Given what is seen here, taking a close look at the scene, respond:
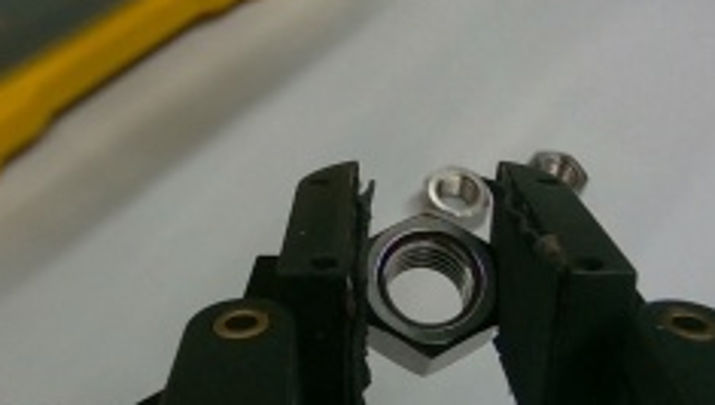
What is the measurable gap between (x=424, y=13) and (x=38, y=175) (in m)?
0.172

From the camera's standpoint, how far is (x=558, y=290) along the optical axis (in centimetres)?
7.6

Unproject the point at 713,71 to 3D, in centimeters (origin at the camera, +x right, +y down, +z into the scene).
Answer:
(15.0, -5.5, 27.5)

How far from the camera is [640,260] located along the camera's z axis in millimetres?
219

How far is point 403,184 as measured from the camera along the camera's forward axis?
0.236 meters

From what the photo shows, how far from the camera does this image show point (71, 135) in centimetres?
24.6

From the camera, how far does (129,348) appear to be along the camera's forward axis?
0.197m

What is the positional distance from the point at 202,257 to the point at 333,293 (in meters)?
0.147

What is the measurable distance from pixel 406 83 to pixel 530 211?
0.183 meters

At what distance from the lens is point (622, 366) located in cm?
7.7

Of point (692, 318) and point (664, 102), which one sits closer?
point (692, 318)

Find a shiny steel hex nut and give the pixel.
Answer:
(427, 290)

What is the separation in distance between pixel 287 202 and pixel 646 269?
12.3cm

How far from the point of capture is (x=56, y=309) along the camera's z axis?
204 mm

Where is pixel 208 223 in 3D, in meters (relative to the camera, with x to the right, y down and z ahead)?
(-0.051, 0.007, 0.224)

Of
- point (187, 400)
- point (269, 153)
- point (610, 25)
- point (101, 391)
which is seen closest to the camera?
point (187, 400)

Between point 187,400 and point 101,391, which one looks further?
point 101,391

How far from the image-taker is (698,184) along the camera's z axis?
0.239m
